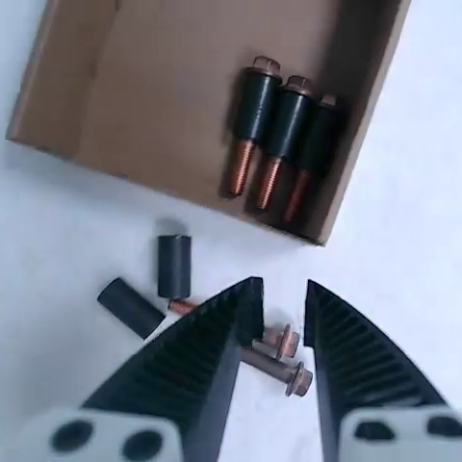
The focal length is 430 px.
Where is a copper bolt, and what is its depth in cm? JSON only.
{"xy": [274, 163], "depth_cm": 23.2}
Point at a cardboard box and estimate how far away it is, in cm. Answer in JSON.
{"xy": [129, 91], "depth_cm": 24.0}
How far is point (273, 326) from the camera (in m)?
0.25
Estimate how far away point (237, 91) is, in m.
0.24
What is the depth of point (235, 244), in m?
0.24
